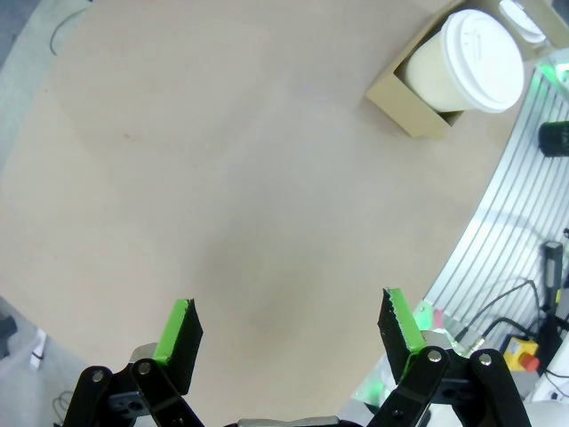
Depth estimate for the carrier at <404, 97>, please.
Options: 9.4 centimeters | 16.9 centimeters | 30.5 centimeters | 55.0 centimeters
30.5 centimeters
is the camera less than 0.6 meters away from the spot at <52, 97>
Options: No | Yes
Yes
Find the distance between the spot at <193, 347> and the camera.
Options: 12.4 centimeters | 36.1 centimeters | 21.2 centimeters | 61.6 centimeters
12.4 centimeters
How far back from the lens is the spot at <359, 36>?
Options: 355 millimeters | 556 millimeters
355 millimeters
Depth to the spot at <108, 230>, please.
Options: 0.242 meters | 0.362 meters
0.362 meters
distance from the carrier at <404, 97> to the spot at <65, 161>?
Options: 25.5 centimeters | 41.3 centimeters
41.3 centimeters
